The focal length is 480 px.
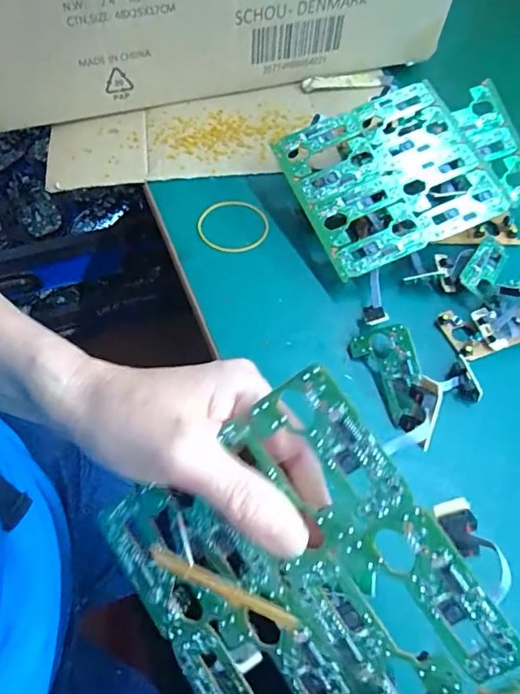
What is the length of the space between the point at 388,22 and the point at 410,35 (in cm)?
3.1

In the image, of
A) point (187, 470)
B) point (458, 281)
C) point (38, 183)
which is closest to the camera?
point (187, 470)

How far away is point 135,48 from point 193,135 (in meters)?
0.087

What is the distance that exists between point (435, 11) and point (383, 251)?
0.972 feet

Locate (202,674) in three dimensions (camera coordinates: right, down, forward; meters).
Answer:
(-0.026, 0.146, 0.227)

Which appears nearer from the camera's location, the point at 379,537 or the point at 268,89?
the point at 379,537

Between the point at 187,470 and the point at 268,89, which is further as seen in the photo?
the point at 268,89

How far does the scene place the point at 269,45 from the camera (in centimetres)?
43.9

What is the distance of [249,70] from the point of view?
1.485ft

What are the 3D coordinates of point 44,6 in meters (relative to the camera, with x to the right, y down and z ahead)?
(-0.169, -0.266, 0.349)

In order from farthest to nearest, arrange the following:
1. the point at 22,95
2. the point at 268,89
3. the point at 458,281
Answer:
1. the point at 268,89
2. the point at 22,95
3. the point at 458,281

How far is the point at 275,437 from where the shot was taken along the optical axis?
215 millimetres

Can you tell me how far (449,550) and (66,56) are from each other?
44.5 cm

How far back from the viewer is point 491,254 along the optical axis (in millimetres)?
380

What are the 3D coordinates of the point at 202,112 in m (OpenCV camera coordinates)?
(-0.057, -0.232, 0.451)

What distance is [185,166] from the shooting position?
41.1 cm

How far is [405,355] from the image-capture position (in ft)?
1.050

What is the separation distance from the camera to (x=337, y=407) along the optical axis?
201 mm

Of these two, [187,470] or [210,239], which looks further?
[210,239]

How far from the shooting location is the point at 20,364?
0.233m

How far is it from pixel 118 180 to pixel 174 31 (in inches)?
5.53

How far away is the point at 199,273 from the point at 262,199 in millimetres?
96

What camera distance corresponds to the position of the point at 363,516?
203mm
